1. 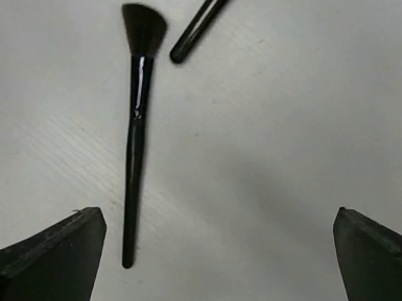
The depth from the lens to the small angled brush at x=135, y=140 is 0.269 m.
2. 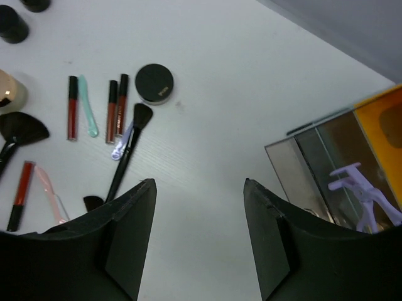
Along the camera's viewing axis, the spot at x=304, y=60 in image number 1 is 0.266 m out.
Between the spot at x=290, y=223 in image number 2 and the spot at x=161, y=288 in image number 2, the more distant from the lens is the spot at x=161, y=288 in image number 2.
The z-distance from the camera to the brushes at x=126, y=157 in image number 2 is 0.384 m.
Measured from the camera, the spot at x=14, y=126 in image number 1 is 0.273 m away.
